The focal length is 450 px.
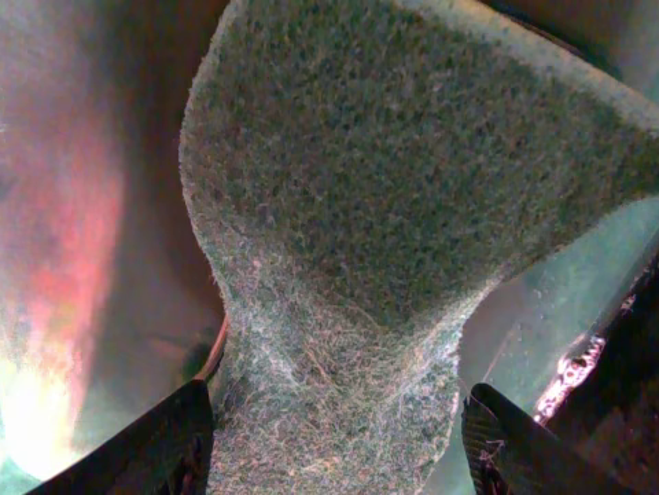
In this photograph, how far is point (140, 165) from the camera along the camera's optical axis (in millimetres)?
89

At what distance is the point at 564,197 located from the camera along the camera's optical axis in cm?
6.7

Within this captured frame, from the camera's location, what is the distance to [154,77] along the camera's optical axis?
0.266 ft

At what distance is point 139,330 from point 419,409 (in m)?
0.070

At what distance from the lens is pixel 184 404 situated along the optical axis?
81 mm

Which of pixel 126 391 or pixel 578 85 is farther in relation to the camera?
pixel 126 391

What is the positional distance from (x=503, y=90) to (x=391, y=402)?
64mm

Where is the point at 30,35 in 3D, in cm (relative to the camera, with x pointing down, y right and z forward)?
(-3.6, -5.1, 7.6)

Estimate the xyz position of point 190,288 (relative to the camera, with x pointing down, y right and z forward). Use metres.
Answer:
(0.010, -0.033, 0.105)

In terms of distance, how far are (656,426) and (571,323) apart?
2.9 cm

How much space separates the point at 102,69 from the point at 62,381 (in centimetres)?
8.4

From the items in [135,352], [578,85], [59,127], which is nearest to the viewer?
[578,85]

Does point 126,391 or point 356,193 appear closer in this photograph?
point 356,193

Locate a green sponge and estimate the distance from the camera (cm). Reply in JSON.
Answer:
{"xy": [378, 235], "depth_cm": 7.3}

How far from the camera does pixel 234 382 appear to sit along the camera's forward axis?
95 millimetres

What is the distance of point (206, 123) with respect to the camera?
0.071 m

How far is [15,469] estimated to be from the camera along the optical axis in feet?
0.448

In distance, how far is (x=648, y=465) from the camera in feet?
0.338
